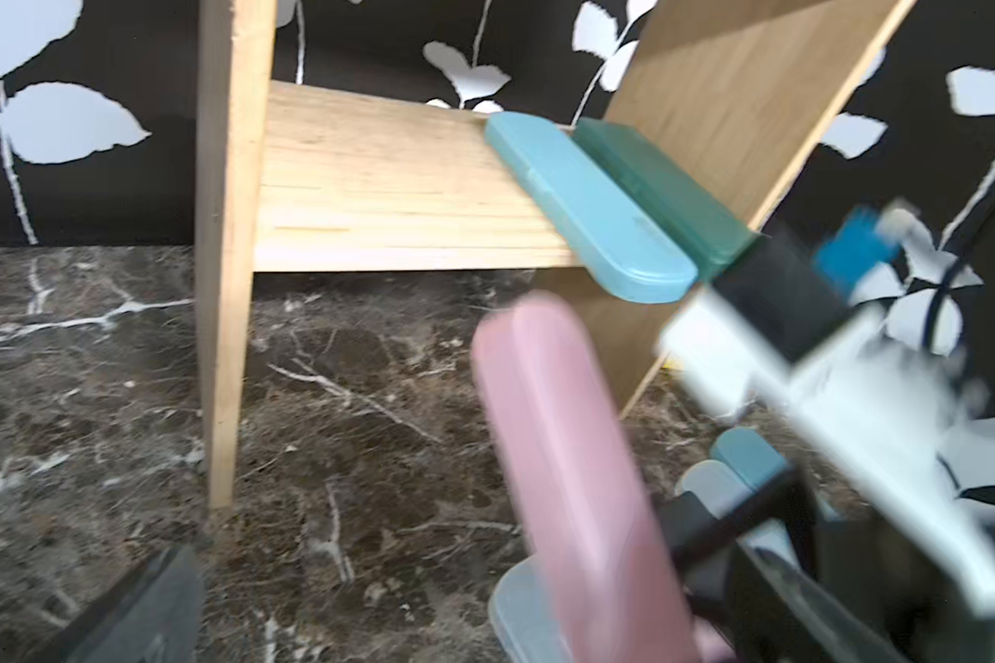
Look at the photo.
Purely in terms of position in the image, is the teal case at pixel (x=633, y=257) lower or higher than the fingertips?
higher

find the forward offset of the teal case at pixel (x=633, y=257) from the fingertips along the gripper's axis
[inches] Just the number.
9.0

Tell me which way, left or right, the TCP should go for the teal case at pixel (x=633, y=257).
right

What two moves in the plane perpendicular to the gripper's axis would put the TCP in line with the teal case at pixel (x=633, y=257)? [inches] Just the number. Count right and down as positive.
3.9, 1.9

